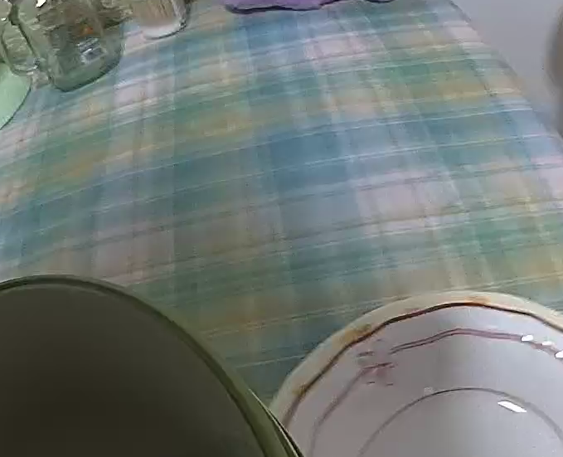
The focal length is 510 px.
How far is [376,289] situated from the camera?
29.3 centimetres

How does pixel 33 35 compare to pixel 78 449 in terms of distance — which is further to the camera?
pixel 33 35

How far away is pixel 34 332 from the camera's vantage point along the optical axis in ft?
0.345

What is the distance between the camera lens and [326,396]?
208mm

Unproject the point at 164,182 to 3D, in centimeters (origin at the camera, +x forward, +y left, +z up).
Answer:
(37.9, 8.7, 3.7)

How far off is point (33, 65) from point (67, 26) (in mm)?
67

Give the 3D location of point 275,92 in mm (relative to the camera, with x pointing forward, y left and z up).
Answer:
(427, 4, 117)

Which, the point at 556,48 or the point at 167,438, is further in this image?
the point at 556,48

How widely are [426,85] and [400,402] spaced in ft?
0.934

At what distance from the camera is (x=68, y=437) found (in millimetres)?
114

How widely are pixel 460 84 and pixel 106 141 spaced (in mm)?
303

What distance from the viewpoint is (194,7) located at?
565 mm

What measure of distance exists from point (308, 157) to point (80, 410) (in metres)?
0.285

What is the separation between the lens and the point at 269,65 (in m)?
0.455

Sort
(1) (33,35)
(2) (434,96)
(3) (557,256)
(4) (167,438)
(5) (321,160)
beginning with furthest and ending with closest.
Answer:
(1) (33,35) > (2) (434,96) > (5) (321,160) > (3) (557,256) > (4) (167,438)

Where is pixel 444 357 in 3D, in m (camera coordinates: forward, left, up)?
(0.219, -0.074, -0.055)

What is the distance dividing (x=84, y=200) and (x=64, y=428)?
299 mm

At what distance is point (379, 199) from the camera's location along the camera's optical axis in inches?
13.25

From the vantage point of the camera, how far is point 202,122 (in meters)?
0.416

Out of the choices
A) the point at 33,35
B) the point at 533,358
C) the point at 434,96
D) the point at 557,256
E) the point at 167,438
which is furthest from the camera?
the point at 33,35

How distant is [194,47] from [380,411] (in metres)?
0.412

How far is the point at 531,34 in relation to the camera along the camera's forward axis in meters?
0.664

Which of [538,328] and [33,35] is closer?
[538,328]
